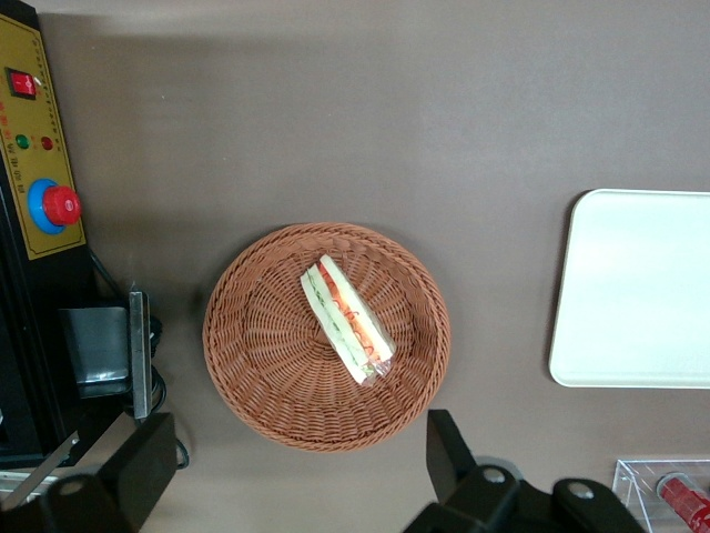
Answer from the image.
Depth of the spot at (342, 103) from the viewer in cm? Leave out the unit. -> 50.1
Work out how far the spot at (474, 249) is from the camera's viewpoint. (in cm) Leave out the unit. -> 54.7
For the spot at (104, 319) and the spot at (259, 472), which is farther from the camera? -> spot at (259, 472)
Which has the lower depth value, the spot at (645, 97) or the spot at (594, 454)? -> spot at (645, 97)
